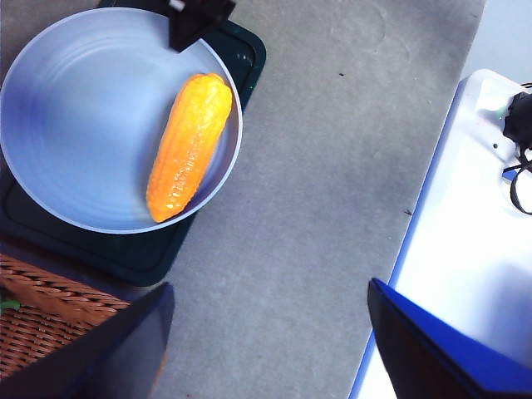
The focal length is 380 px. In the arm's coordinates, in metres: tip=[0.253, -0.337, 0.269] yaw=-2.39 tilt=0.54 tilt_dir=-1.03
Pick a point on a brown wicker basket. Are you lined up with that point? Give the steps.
Brown wicker basket: at (60, 309)
Where the gripper would land: (242, 274)
Offset right in the image ≈ -0.148 m
Offset up in the image ≈ -0.025 m
Image right, in the arm's axes = (cos(yaw), sin(yaw)) = (cos(-2.39), sin(-2.39)) = (-0.731, -0.683)
Image up, in the arm's axes = (-sin(yaw), cos(yaw)) = (0.683, -0.731)
Move = offset right × image right + offset up × image up = -0.148 × (-0.731, -0.683) + (-0.025) × (0.683, -0.731) = (0.091, 0.119) m
New position = tip + move = (0.253, -0.337) + (0.091, 0.119) = (0.344, -0.218) m
Distance to move = √(0.091² + 0.119²) = 0.150 m
Lined up (within 0.02 m)? 0.150 ≥ 0.02, so no
